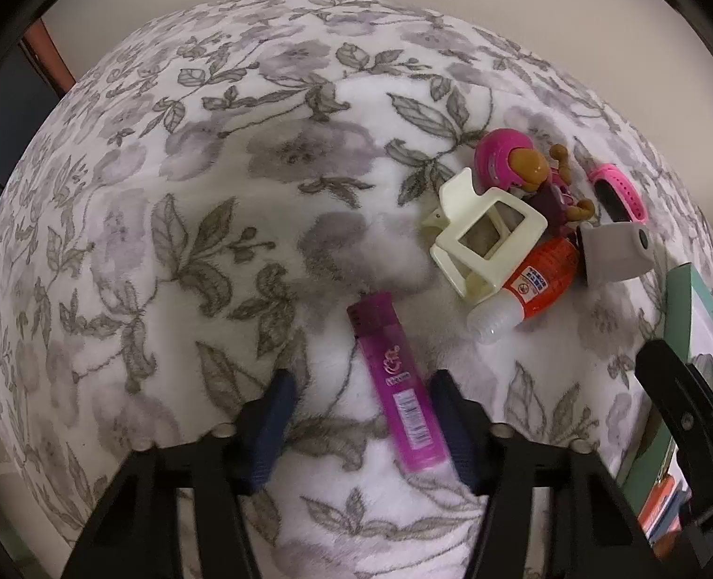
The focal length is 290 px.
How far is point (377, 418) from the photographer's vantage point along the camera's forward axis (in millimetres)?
119

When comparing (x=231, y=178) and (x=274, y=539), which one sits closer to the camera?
(x=274, y=539)

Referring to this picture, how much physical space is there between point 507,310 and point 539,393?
5.4cm

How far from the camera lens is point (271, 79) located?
170mm

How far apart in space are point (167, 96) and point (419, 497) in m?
0.341

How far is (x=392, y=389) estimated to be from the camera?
114mm

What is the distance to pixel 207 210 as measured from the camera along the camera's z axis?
140mm

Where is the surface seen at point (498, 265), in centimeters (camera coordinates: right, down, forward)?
(5.8, -1.0, 10.7)

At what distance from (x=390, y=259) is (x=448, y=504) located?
126 millimetres

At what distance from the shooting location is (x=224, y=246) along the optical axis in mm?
136

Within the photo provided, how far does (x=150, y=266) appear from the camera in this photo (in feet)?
0.434

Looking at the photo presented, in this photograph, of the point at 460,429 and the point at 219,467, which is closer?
the point at 219,467

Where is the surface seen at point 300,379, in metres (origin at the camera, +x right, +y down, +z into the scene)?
(-0.025, 0.040, 0.122)

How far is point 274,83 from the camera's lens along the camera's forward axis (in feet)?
0.551

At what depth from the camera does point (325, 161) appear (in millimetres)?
149

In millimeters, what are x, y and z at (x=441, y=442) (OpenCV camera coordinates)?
(37, 66, 108)

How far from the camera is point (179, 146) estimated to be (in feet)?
0.505

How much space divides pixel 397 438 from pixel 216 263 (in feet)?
0.393

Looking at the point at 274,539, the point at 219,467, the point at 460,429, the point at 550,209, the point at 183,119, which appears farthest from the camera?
the point at 183,119

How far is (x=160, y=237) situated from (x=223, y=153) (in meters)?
0.064

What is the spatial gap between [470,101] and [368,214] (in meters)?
0.126

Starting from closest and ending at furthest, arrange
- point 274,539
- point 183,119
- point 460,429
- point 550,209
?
point 460,429 < point 274,539 < point 550,209 < point 183,119

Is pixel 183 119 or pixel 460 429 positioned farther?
pixel 183 119
